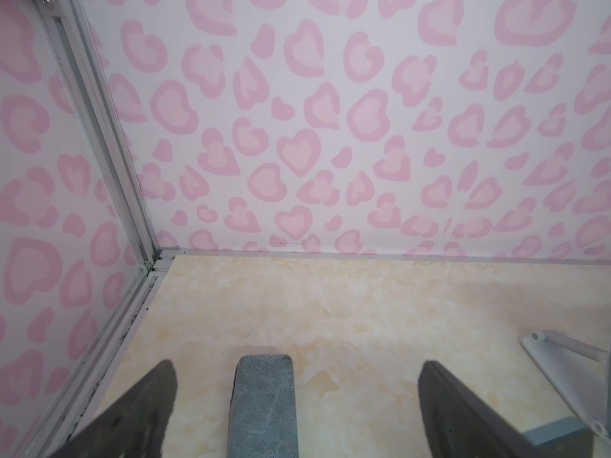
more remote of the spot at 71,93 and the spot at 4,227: The spot at 71,93.
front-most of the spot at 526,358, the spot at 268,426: The spot at 268,426.
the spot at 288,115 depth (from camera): 0.40 meters.
